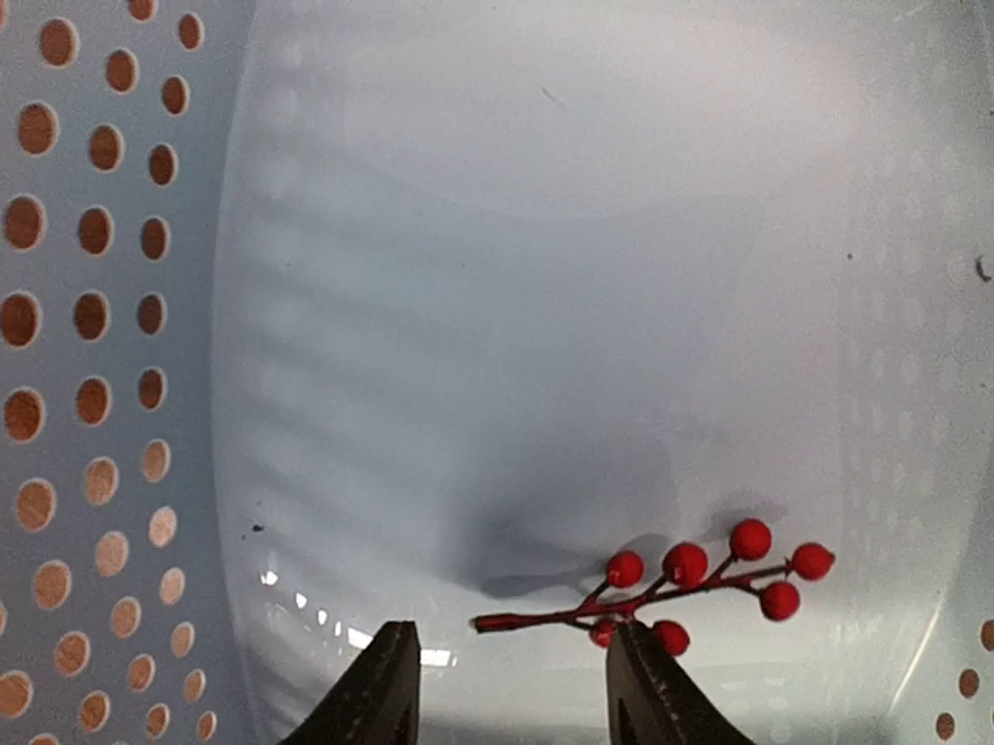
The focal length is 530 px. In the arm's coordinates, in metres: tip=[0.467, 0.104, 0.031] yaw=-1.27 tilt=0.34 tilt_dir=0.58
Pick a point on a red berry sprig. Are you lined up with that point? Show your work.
Red berry sprig: at (685, 562)
Where the gripper would land: (519, 610)
Gap right in the image ~ 0.035 m
Gap up in the image ~ 0.012 m
Image right, in the arm's axes = (cos(yaw), sin(yaw)) = (cos(-1.27), sin(-1.27)) = (0.296, -0.955)
Image up, in the arm's axes = (-sin(yaw), cos(yaw)) = (0.955, 0.296)
Move = gap right * image right + gap up * image up = 0.035 * (0.296, -0.955) + 0.012 * (0.955, 0.296) = (0.022, -0.030) m
Goal = tip + move = (0.467, 0.104) + (0.022, -0.030) = (0.489, 0.074) m
Length of the move = sqrt(0.022**2 + (-0.030)**2) = 0.037 m
Lined up (within 0.02 m)? 0.037 >= 0.02, so no
